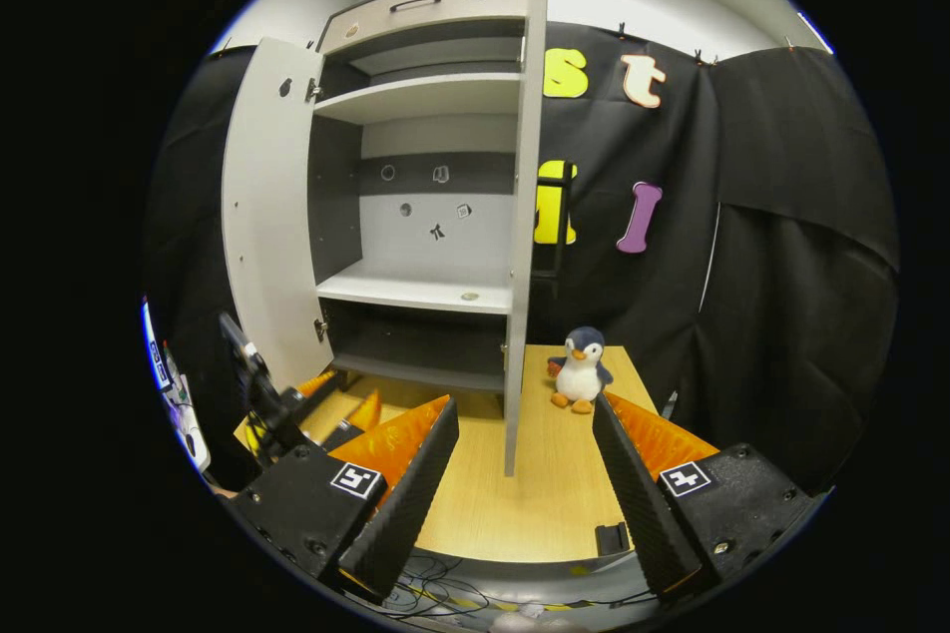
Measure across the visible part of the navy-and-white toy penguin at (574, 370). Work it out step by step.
True size ≈ 14.0 cm
Edges: (550, 373), (605, 368)
Size in the image = sqrt((605 - 550)^2 + (373 - 368)^2) = 55 px
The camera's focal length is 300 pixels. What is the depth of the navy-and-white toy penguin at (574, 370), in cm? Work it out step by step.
Depth = focal length * true size / size in the image = 300 * 14.0 / 55 = 76.4 cm
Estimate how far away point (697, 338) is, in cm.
121.3
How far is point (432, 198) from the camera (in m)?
0.769
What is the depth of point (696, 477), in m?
0.062
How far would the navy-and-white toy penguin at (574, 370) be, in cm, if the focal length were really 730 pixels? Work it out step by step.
Depth = focal length * true size / size in the image = 730 * 14.0 / 55 = 185.8 cm
